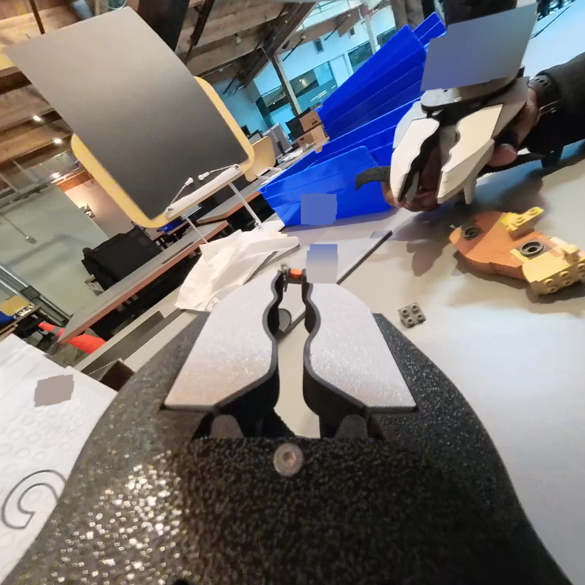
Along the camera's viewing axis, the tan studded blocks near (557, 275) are 15.3 cm out.
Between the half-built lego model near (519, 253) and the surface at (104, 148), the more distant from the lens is the surface at (104, 148).
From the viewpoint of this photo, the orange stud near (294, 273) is 13.8 cm away.
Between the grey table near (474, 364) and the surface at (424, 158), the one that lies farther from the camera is the surface at (424, 158).
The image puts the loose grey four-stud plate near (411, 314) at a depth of 19.8 cm.
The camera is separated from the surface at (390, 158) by 51.2 cm.
